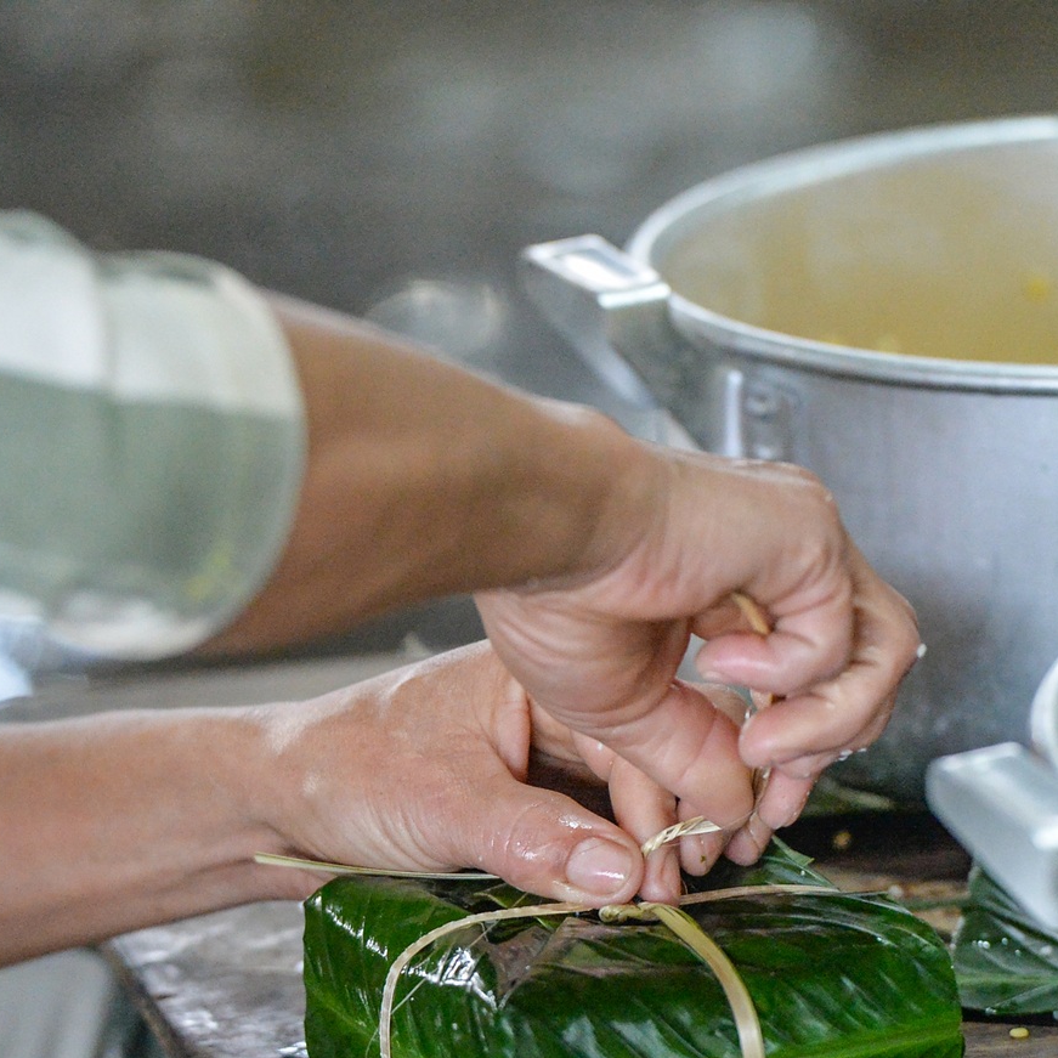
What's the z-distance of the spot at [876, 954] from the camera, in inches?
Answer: 40.3 inches
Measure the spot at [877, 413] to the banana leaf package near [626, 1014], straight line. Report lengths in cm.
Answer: 26.2 centimetres
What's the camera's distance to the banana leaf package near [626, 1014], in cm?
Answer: 100.3 centimetres
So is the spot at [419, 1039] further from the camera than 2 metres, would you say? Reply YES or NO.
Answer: NO
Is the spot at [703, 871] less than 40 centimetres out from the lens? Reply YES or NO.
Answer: NO
